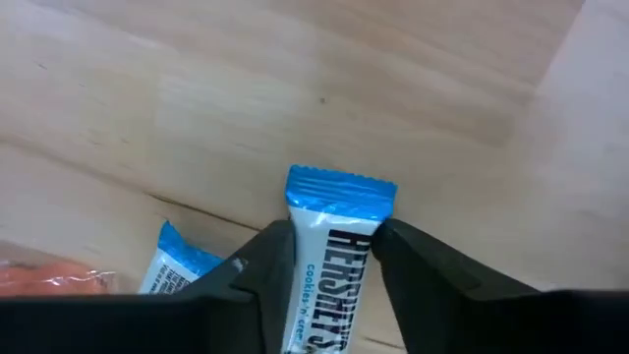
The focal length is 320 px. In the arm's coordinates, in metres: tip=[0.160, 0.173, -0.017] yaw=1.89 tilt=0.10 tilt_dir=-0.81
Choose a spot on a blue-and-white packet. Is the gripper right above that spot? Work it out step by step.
Blue-and-white packet: pixel (339, 247)
Spot straight below the gripper: (343, 227)
Offset right in the picture ≈ -0.001 m
Offset up in the picture ≈ 0.000 m
Picture right, in the arm's axes = (cos(yaw), sin(yaw)) = (cos(1.89), sin(1.89)) = (-0.314, 0.949)
Picture up, in the arm's axes = (-sin(yaw), cos(yaw)) = (-0.949, -0.314)
Move = offset right * picture right + offset up * picture up = -0.001 * (-0.314, 0.949) + 0.000 * (-0.949, -0.314) = (0.000, -0.001) m
Target = tip + move = (0.160, 0.173) + (0.000, -0.001) = (0.160, 0.172) m
Length of the move = sqrt(0.000^2 + (-0.001)^2) = 0.001 m
Lined up (within 0.02 m)? 0.001 < 0.02, so yes
